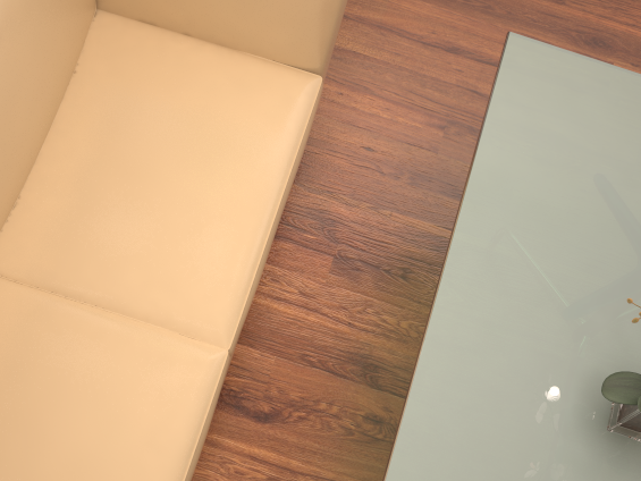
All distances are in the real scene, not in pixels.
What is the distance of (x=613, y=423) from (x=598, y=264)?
37 centimetres

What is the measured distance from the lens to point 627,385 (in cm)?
200

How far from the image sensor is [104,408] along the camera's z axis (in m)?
2.09

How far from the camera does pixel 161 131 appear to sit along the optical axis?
2.41m

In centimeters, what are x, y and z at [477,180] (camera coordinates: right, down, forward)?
(35, -13, 232)

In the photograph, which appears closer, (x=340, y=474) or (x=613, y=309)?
(x=613, y=309)

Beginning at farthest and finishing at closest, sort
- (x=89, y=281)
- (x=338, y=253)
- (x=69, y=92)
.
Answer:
(x=338, y=253)
(x=69, y=92)
(x=89, y=281)

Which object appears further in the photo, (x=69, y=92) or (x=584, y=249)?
(x=69, y=92)

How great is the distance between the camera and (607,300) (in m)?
2.24

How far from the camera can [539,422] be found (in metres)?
2.09

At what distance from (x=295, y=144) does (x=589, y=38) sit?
49.2 inches

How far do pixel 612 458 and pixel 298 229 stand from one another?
43.6 inches

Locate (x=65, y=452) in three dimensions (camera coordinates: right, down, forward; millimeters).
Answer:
(-535, 440, 2033)

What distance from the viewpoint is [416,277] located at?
2822mm

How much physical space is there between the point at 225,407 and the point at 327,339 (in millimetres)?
339

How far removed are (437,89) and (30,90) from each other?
133cm

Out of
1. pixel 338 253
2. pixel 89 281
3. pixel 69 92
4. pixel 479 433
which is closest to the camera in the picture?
pixel 479 433

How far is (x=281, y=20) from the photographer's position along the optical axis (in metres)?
2.46

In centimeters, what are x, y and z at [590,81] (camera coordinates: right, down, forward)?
(63, -36, 248)

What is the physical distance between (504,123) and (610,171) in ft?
0.87

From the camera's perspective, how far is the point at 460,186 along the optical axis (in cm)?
297

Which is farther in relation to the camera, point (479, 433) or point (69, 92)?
point (69, 92)

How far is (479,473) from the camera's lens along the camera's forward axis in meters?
2.02
